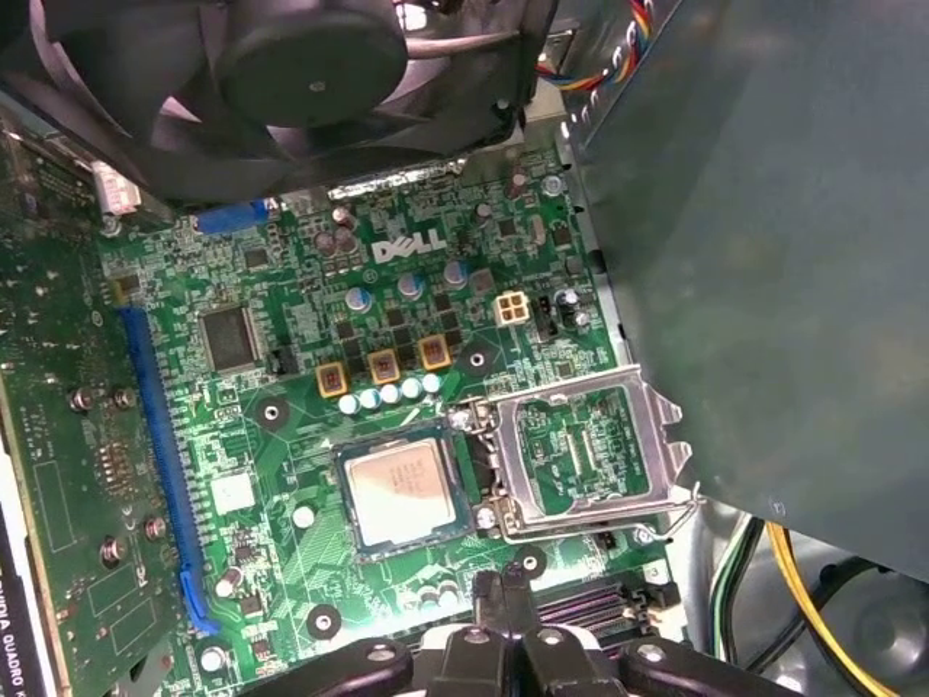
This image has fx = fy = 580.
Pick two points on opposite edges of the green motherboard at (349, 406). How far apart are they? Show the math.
Physical size: about 18.0 cm
Edge pixels: (20, 478), (615, 349)
Size in pixels = sqrt((615 - 20)^2 + (478 - 349)^2) = 609 px
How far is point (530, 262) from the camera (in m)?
0.212
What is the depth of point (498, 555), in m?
0.205
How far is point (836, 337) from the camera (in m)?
0.110
